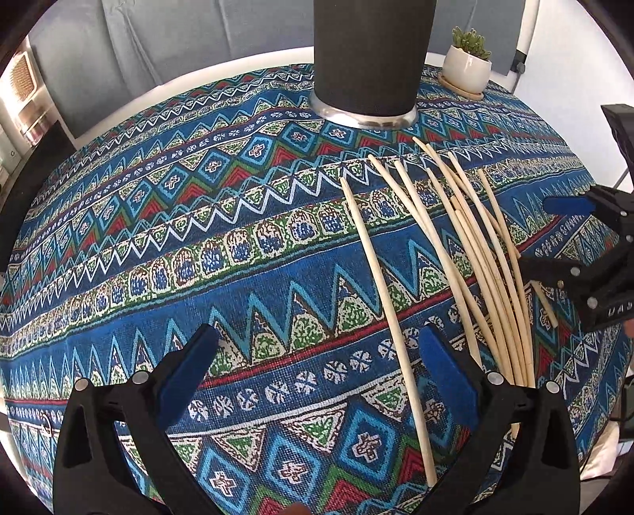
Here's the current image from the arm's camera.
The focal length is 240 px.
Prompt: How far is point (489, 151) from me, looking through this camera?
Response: 189 mm

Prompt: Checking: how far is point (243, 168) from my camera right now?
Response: 169 mm

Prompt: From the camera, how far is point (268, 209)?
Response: 149 mm

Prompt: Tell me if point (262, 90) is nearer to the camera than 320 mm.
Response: Yes

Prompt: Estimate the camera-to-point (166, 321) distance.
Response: 116 mm

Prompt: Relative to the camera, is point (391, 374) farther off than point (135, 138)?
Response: No

